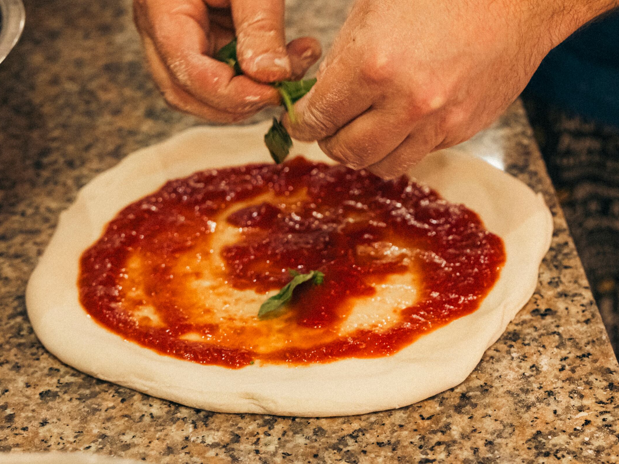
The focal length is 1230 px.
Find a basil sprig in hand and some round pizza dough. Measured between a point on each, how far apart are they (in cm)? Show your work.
Basil sprig in hand: pixel (286, 96), depth ≈ 62.8 cm
Round pizza dough: pixel (283, 379), depth ≈ 57.5 cm
Gap across the image ≈ 13.2 cm
Depth gap = 62.8 - 57.5 = 5.3 cm
Straight-line distance = sqrt(gap across the image^2 + depth gap^2) = sqrt(13.2^2 + 5.3^2) = 14.2 cm
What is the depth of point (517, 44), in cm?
57.7
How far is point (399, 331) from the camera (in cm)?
60.2
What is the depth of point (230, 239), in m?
0.662
